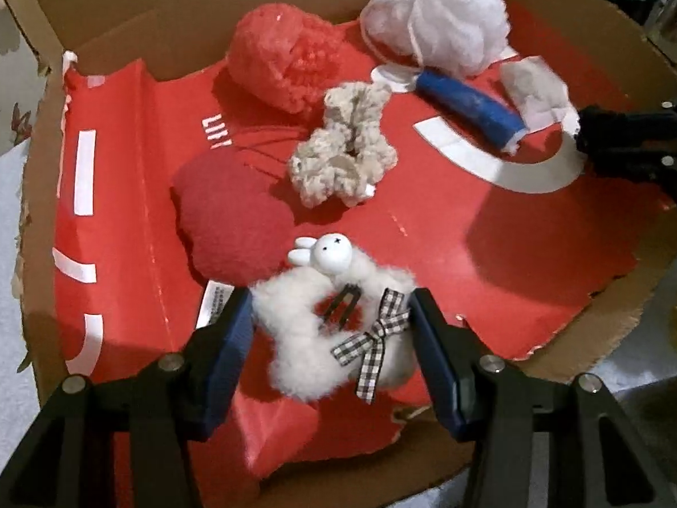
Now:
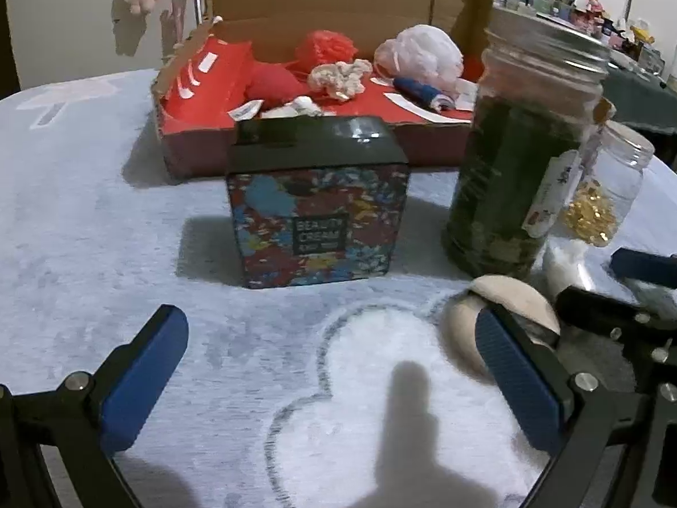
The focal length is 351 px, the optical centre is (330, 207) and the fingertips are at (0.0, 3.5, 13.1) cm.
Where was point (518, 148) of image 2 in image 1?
out of view
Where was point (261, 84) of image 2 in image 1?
[209, 227]
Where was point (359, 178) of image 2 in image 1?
out of view
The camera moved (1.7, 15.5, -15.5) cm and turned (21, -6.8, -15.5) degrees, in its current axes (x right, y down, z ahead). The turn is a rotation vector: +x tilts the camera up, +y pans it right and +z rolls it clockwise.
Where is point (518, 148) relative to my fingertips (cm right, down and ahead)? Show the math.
In image 1: out of view, so can't triangulate
Estimated depth ≈ 12.7 cm
Right of the camera ≈ 7.6 cm
Down from the camera ≈ -2.4 cm
Offset = (right, down, depth) − fingertips = (7.6, -2.4, 12.7) − (0.0, 3.5, 13.1) = (7.6, -5.9, -0.4) cm
Between the fingers? no
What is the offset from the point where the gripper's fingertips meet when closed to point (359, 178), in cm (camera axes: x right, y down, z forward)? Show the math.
In image 1: out of view, so can't triangulate
Estimated depth ≈ 12.5 cm
Right of the camera = (x − centre x) × depth ÷ focal length = (359 − 330) × 12.5 ÷ 351 = 1.0 cm
Down from the camera = (y − centre y) × depth ÷ focal length = (178 − 207) × 12.5 ÷ 351 = -1.0 cm
Offset = (right, down, depth) − fingertips = (1.0, -1.0, 12.5) − (0.0, 3.5, 13.1) = (1.0, -4.5, -0.6) cm
Between the fingers? no
